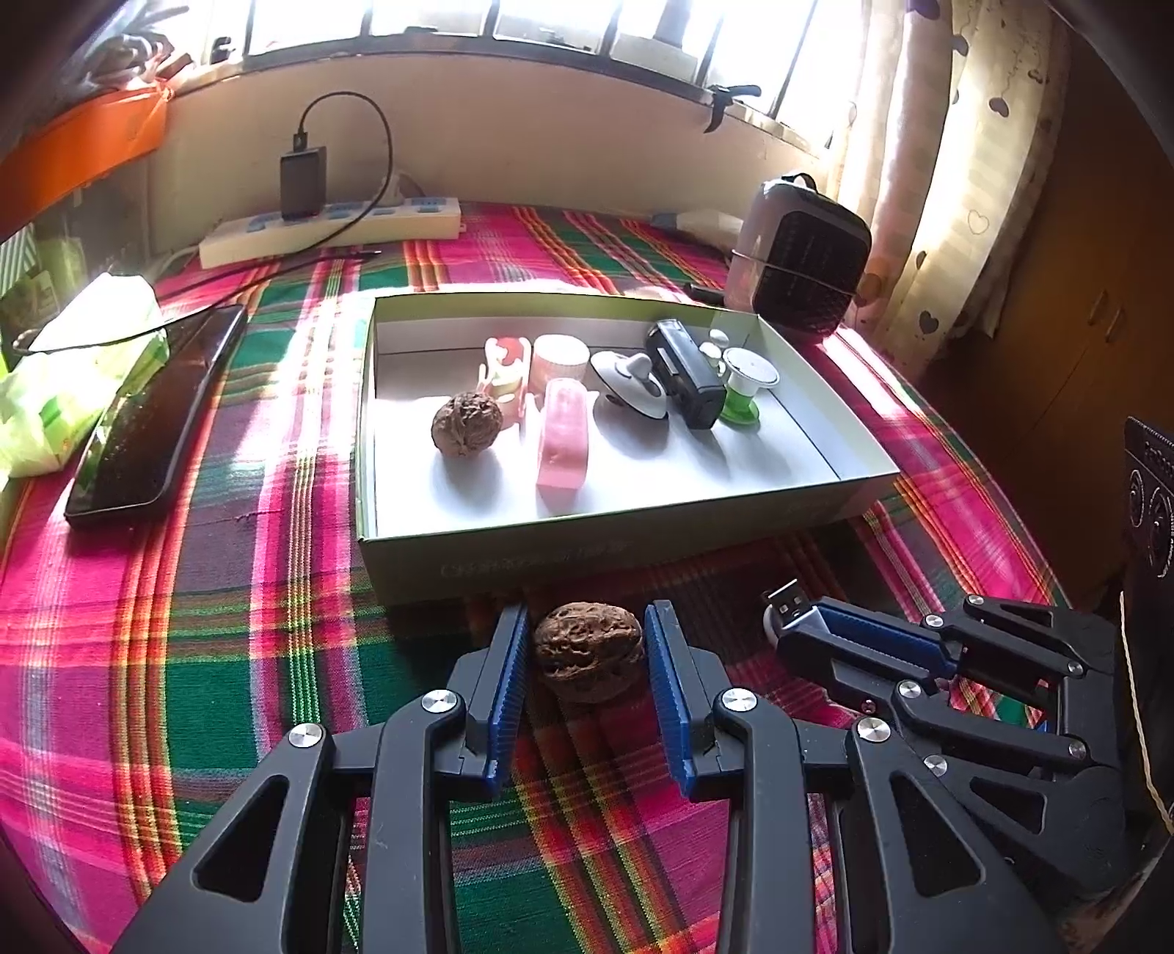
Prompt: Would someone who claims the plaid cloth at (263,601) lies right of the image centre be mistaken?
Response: Yes

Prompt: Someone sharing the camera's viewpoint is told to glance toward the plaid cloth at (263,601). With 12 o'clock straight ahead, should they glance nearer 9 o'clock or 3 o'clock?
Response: 9 o'clock

